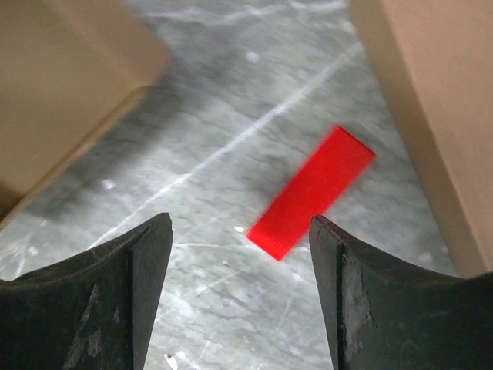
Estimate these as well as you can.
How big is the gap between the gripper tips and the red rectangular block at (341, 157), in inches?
2.5 in.
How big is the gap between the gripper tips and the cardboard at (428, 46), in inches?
4.0 in.
